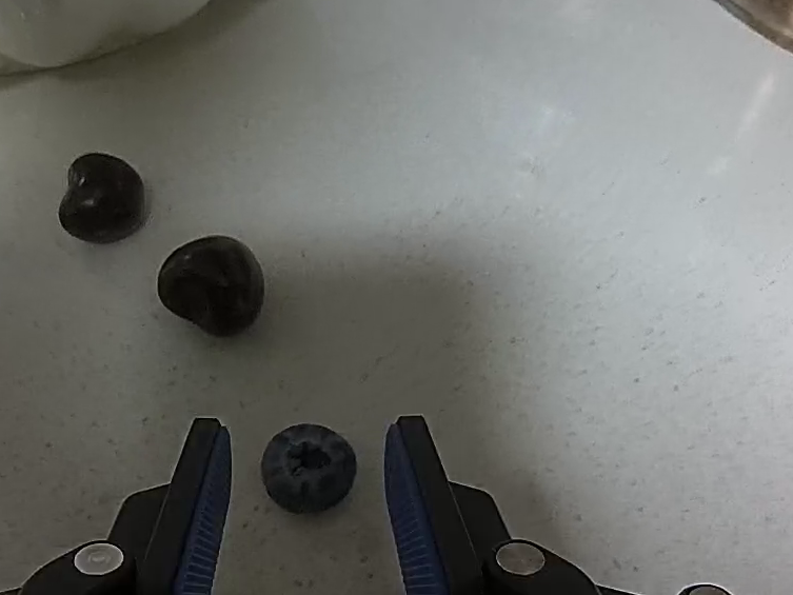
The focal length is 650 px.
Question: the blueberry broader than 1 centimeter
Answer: Yep

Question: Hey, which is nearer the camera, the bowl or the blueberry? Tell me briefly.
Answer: The nearer one is the blueberry.

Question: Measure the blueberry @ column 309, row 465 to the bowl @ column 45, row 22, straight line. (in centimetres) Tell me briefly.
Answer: About 17.4 centimeters, straight-line.

